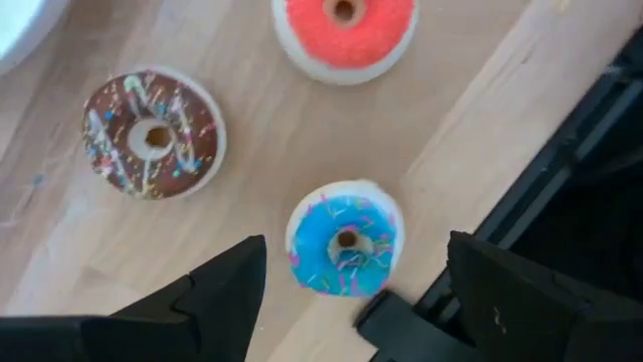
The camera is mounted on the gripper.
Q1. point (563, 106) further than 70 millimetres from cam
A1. Yes

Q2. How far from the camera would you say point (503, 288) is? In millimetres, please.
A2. It's 77 millimetres away.

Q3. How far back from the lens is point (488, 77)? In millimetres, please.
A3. I'd say 137 millimetres.

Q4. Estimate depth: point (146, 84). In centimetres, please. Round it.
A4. Estimated at 11 centimetres.

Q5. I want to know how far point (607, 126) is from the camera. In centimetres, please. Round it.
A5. 14 centimetres or so.

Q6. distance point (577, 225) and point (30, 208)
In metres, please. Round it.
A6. 0.25 metres or so.

